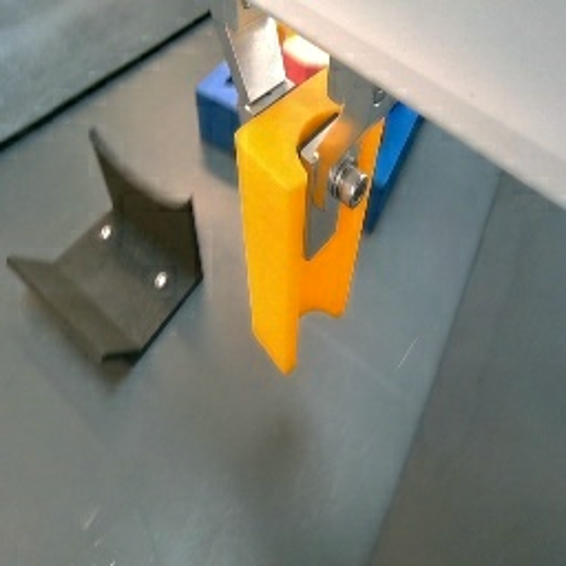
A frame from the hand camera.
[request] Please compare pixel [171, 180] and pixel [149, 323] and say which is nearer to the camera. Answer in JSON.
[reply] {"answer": "pixel [149, 323]"}
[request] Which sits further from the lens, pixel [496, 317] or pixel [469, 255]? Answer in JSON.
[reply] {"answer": "pixel [469, 255]"}
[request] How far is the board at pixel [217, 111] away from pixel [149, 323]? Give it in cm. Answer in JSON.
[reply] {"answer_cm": 20.0}
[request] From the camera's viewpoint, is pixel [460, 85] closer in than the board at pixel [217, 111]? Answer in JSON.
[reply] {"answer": true}
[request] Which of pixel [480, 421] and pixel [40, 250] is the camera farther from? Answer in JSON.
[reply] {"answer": "pixel [40, 250]"}
